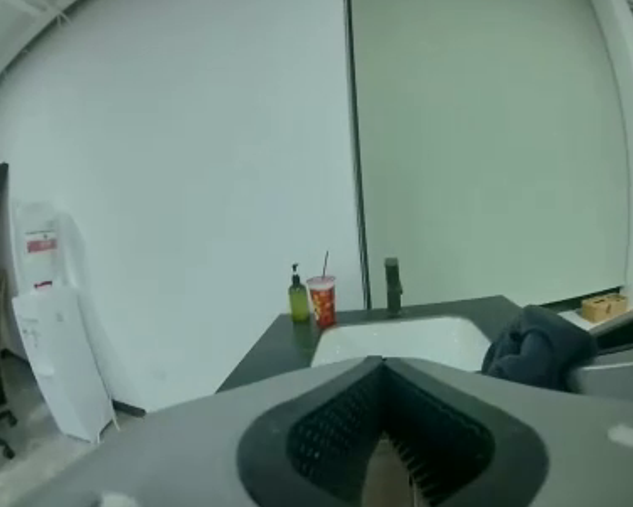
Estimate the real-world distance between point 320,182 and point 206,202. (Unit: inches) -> About 18 inches.
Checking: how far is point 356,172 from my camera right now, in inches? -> About 36 inches.
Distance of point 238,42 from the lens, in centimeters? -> About 86 centimeters.
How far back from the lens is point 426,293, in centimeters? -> About 103 centimeters.
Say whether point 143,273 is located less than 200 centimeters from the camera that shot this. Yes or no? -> Yes.
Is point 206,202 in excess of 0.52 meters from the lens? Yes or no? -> Yes.
